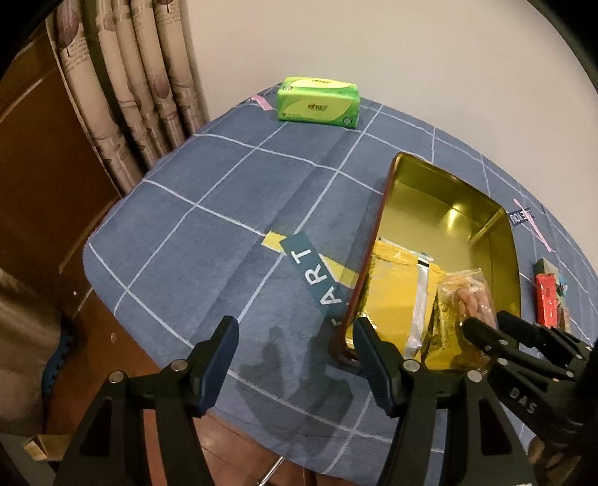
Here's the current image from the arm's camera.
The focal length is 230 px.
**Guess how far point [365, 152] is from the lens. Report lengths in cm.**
30.2 cm

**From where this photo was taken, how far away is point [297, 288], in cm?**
20.0 cm

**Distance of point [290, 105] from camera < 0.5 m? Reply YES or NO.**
YES

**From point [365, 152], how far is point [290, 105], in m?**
0.145 m

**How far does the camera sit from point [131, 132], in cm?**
49.1 cm

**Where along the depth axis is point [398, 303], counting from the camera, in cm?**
15.9 cm

